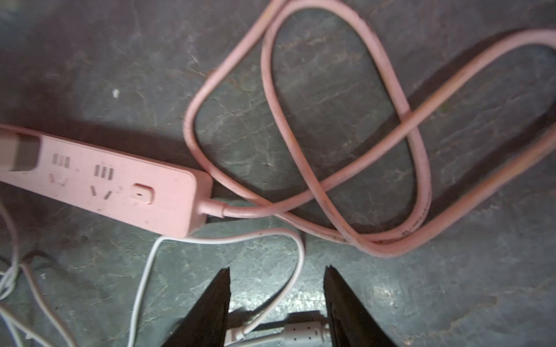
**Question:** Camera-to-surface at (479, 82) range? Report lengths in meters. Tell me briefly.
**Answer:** About 0.120 metres.

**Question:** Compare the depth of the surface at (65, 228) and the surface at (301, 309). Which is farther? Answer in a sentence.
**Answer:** The surface at (65, 228) is further away.

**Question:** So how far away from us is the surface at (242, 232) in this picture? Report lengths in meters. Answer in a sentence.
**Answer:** It's about 0.149 metres away.

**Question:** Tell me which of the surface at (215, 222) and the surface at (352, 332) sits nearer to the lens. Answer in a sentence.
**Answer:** It looks like the surface at (352, 332) is nearer.

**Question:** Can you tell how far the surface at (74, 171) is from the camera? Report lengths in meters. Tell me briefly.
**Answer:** 0.147 metres, roughly.

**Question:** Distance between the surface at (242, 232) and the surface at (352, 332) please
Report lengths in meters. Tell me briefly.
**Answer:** Roughly 0.099 metres.

